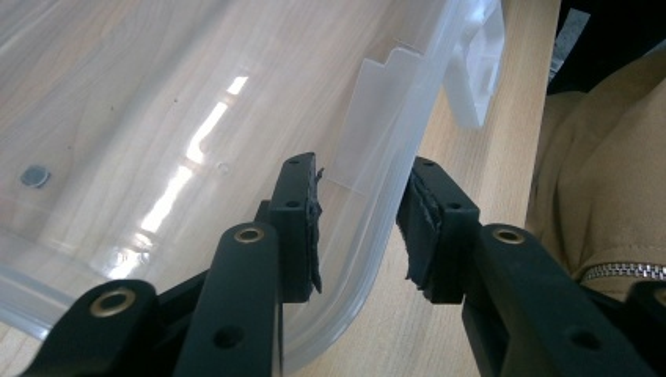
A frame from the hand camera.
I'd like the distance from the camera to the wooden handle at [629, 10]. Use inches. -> No wooden handle in view, so I can't say.
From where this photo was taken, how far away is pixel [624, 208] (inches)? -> 7.0 inches
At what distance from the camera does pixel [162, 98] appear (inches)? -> 7.8 inches
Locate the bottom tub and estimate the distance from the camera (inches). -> [157, 118], 7.5 inches
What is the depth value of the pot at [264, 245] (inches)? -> I can't spot any pot.
